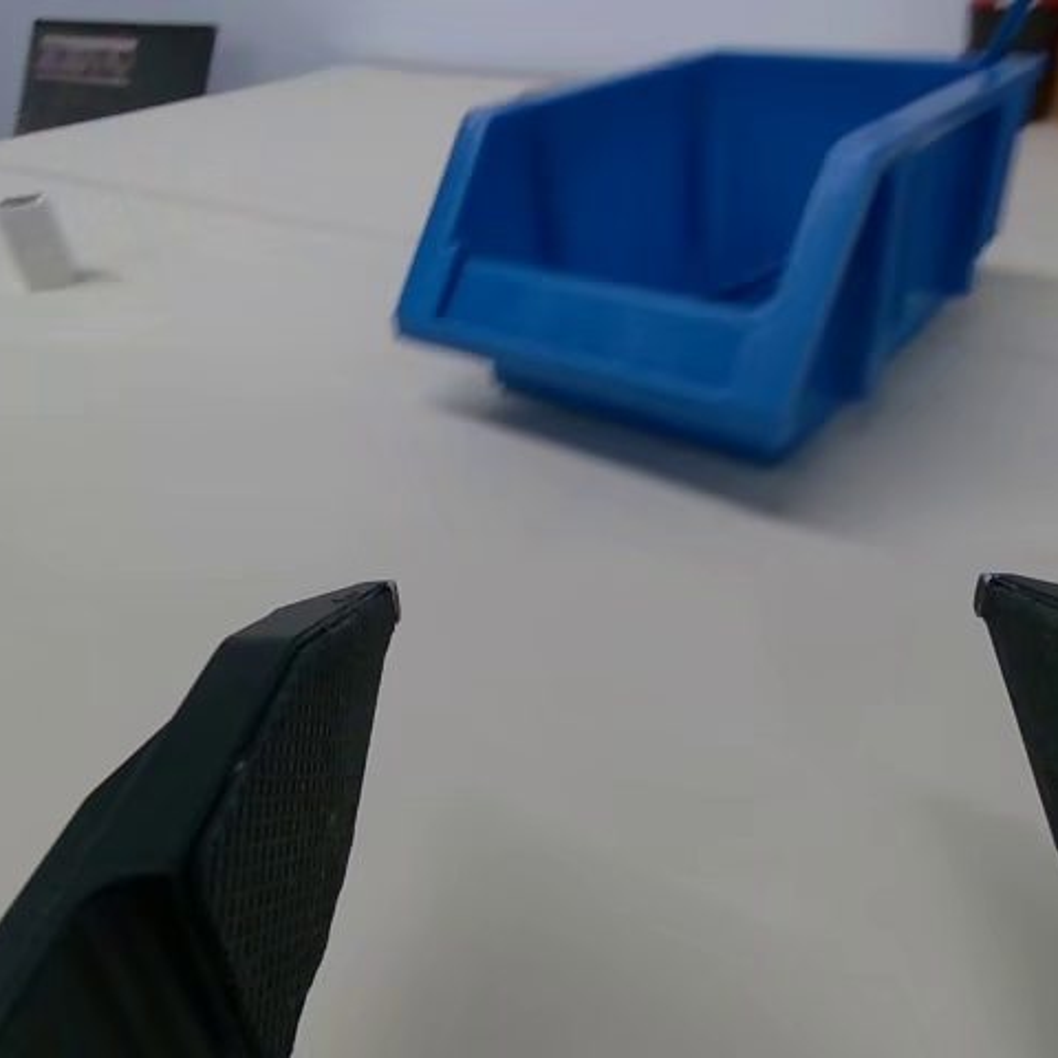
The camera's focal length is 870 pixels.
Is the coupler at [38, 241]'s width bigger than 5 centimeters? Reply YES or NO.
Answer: NO
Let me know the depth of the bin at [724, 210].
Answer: 0.335 meters
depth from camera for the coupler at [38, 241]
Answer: 0.354 meters
